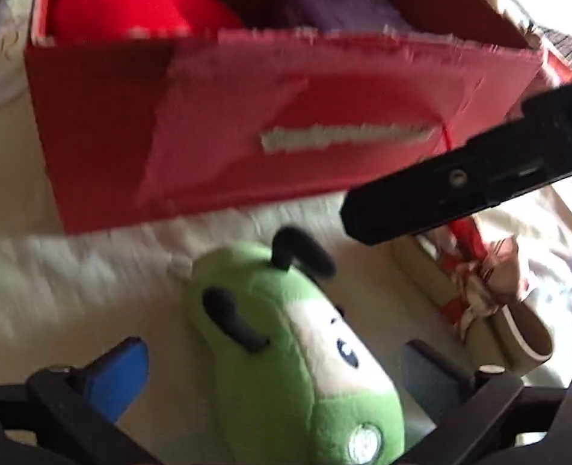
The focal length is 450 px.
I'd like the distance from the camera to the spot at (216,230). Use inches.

Approximately 10.2 inches.

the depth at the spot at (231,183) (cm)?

24.4 centimeters.

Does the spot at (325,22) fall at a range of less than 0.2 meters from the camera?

no

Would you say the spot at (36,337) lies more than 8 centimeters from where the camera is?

yes

